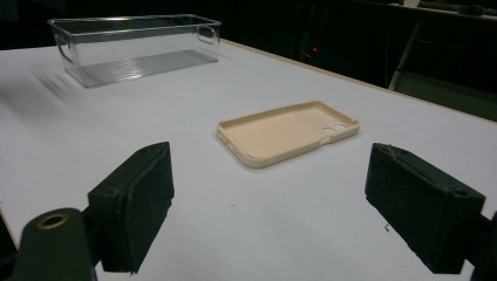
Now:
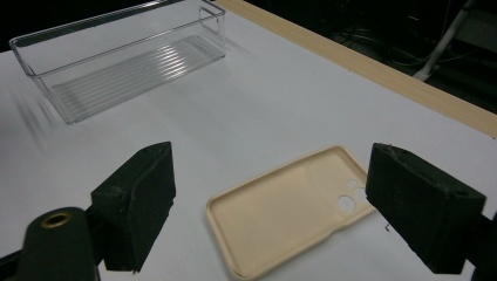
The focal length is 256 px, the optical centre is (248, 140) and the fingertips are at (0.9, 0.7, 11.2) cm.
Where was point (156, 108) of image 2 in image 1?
[161, 84]
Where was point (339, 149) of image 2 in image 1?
[318, 104]
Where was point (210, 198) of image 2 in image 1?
[220, 121]
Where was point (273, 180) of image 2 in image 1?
[270, 118]
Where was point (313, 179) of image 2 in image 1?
[301, 119]
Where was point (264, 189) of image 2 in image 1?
[263, 121]
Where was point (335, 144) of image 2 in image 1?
[315, 99]
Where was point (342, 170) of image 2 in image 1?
[323, 116]
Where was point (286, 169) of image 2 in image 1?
[279, 112]
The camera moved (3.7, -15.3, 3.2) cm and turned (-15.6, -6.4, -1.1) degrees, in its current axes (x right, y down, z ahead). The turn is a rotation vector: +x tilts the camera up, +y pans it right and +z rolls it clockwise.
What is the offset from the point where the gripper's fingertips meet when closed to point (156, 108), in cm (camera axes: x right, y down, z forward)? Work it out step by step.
Same point in image 1: (161, 84)
Lens distortion: small
Corrected for the turn = (161, 84) rotated by (15.6, 6.4, 1.1) degrees = (187, 6)
Disparity in y = 6 - 108 = -102 px
Pixels from centre = 6 - 140 = -134 px
Depth = (focal length × move down - pixels from centre × move ahead) / disparity = (256 × (-15.3) - (-134) × 3.2) / (-102) = (-3916.8 - (-428.8)) / (-102) = -3488 / (-102) = 34.2 cm
Right of the camera = (x - centre x) × depth / focal length = (156 - 248) × 34.2 / 256 = -12.3 cm
Down from the camera = (y - centre y) × depth / focal length = (108 - 140) × 34.2 / 256 = -4.3 cm
From the fingertips = (right, down, depth) - fingertips = (-12.3, -4.3, 34.2) - (0.9, 0.7, 11.2) = (-13.2, -5.0, 23.0) cm
Would closing now pinch that exact spot? no
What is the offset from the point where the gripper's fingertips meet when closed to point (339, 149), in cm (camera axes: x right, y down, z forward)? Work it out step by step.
Same point in image 1: (318, 104)
Lens distortion: small
Corrected for the turn = (318, 104) rotated by (15.6, 6.4, 1.1) degrees = (359, 27)
Disparity in y = 27 - 149 = -122 px
Pixels from centre = 27 - 140 = -113 px
Depth = (focal length × move down - pixels from centre × move ahead) / disparity = (256 × (-15.3) - (-113) × 3.2) / (-122) = (-3916.8 - (-361.6)) / (-122) = -3555.2 / (-122) = 29.1 cm
Right of the camera = (x - centre x) × depth / focal length = (339 - 248) × 29.1 / 256 = 10.3 cm
Down from the camera = (y - centre y) × depth / focal length = (149 - 140) × 29.1 / 256 = 1.0 cm
From the fingertips = (right, down, depth) - fingertips = (10.3, 1.0, 29.1) - (0.9, 0.7, 11.2) = (9.4, 0.3, 17.9) cm
Would closing now pinch that exact spot? no
